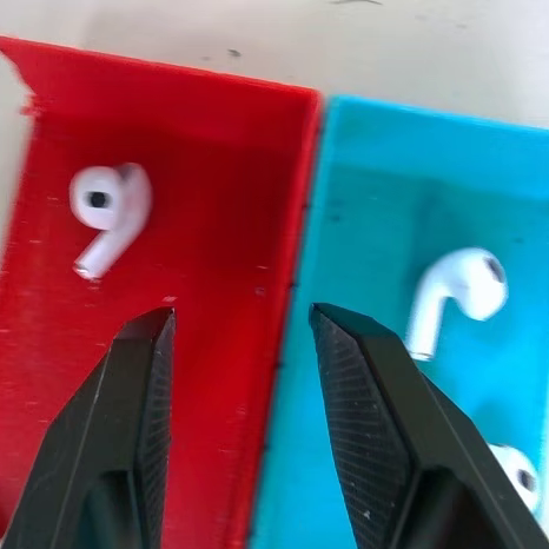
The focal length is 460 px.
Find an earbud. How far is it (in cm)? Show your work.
Position in the image: (468, 276)
Opposite edges: (409, 327), (498, 264)
Size in pixels = √((498 - 409)² + (327 - 264)²) = 109 px
Physical size ≈ 3.3 cm
Depth = focal length · physical size / size in pixels = 460 · 3.3 / 109 = 13.9 cm
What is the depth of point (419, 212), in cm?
15.8
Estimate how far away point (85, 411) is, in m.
0.07
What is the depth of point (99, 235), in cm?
16.2
